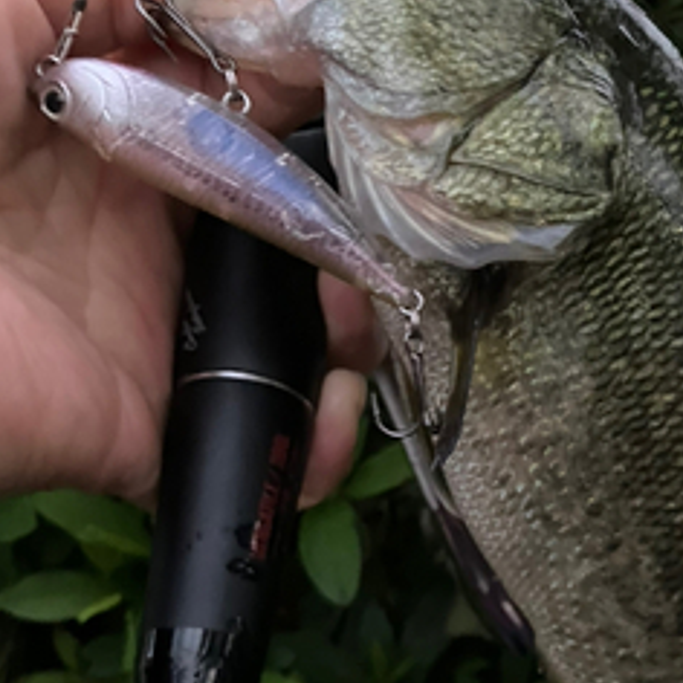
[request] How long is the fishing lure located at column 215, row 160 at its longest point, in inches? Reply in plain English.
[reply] The span of the fishing lure located at column 215, row 160 along its longest direction is 2.8 inches.
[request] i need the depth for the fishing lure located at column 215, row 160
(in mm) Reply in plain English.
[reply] From where the picture was taken, the fishing lure located at column 215, row 160 is about 229 millimeters away.
